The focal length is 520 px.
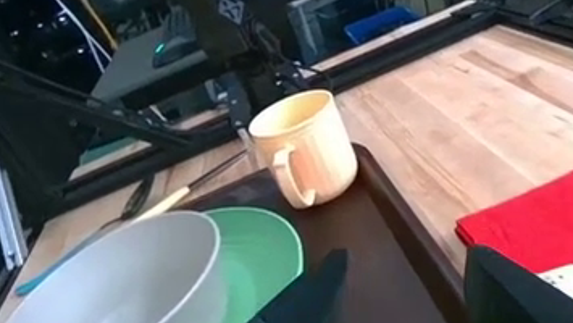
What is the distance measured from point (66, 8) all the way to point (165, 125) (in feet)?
10.94

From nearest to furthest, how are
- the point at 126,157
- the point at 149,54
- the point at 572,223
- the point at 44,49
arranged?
the point at 572,223 < the point at 126,157 < the point at 149,54 < the point at 44,49

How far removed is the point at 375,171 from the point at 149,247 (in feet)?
0.70

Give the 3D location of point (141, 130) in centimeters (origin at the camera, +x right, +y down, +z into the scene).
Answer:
(-20.1, -4.4, 77.2)

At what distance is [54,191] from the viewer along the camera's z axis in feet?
2.62

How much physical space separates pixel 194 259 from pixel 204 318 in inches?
3.50

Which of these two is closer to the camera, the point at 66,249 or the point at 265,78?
the point at 66,249

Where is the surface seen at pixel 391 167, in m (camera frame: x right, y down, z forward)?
(0.108, 0.006, 0.528)

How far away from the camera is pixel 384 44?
84.1cm

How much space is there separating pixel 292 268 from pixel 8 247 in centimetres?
46.9

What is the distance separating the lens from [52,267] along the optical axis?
0.65m

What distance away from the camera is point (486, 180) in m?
0.44

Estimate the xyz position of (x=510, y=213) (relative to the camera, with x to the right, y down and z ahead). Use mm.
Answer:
(169, 39, 376)

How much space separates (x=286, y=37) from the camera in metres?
1.08

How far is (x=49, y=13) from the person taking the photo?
3781 millimetres

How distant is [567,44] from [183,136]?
53.4cm

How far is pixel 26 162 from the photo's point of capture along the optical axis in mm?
766

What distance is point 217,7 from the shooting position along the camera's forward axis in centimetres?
67.7

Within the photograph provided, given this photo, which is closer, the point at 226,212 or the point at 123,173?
the point at 226,212

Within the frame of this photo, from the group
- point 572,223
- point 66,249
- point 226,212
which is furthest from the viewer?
point 66,249

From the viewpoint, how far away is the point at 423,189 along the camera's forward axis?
1.542 feet

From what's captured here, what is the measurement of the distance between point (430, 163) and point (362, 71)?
0.31 m

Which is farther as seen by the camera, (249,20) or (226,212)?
(249,20)
